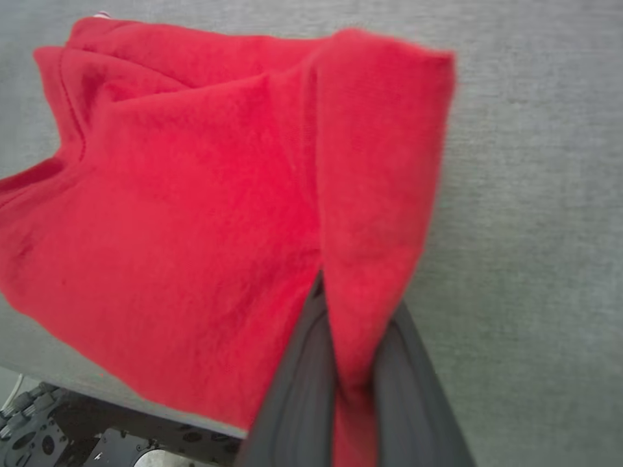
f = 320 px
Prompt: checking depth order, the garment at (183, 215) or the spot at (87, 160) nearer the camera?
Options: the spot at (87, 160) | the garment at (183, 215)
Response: the garment at (183, 215)

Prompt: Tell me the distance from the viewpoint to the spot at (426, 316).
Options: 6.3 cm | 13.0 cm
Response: 13.0 cm

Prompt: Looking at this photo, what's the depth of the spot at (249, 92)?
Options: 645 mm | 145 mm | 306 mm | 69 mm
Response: 145 mm

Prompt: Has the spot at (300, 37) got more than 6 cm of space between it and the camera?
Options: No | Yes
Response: Yes

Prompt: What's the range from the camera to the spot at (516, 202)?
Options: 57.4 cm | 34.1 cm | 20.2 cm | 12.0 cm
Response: 12.0 cm

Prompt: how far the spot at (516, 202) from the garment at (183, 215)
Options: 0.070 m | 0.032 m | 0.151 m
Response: 0.151 m

